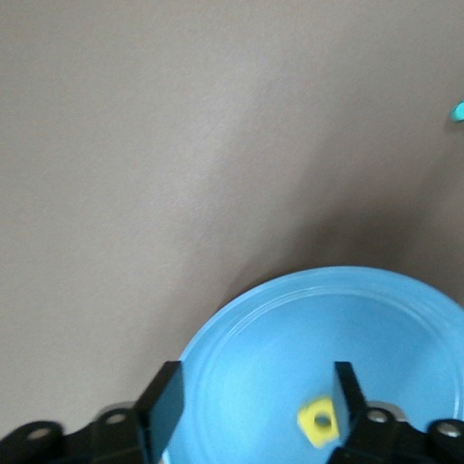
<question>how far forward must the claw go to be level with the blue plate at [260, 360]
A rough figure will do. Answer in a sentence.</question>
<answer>In the pointing direction, the distance still to close between the jaws and the blue plate at [260, 360] is 5 cm.</answer>
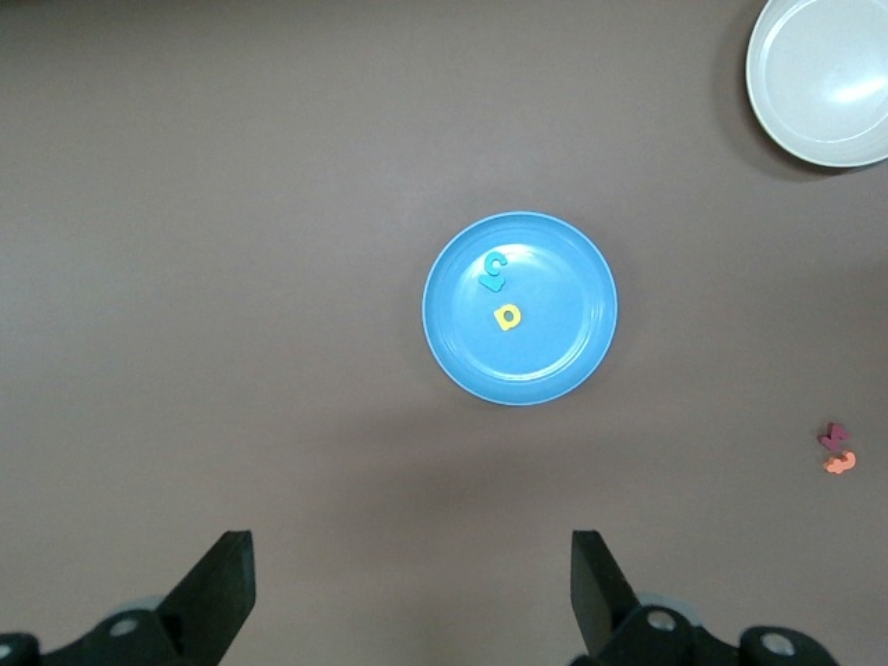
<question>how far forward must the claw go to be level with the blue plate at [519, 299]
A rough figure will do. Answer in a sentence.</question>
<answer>In the pointing direction, the distance still to close between the jaws and the blue plate at [519, 299] is 41 cm.</answer>
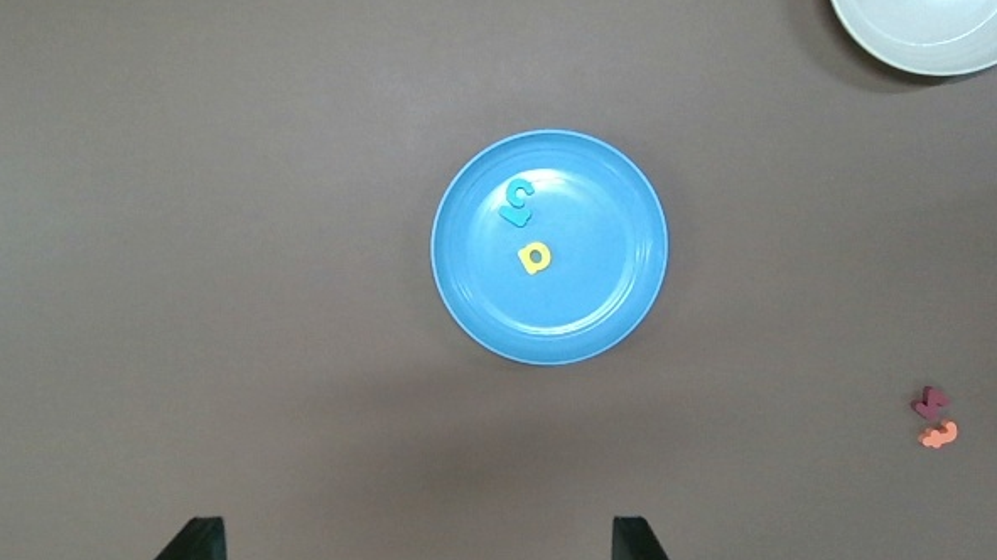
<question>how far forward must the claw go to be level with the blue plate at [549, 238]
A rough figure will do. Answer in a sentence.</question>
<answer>In the pointing direction, the distance still to close between the jaws and the blue plate at [549, 238] is 41 cm.</answer>
